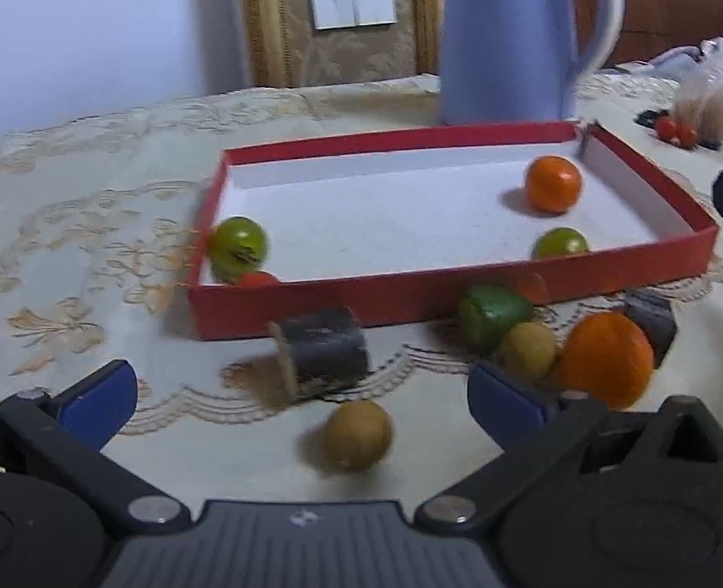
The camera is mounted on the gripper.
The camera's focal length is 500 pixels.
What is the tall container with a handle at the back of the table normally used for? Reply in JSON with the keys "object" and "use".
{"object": "pitcher", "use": "holding and pouring liquids"}
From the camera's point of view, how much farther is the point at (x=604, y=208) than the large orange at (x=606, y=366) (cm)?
16.1 centimeters
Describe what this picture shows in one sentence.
A gripper with two fingers reaches toward a table with a patterned cloth, where small round fruits and dark cylindrical pieces lie around a shallow box, with a pitcher behind it.
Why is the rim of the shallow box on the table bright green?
The rim of the box is actually red, not green.
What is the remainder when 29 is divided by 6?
The remainder is 5.
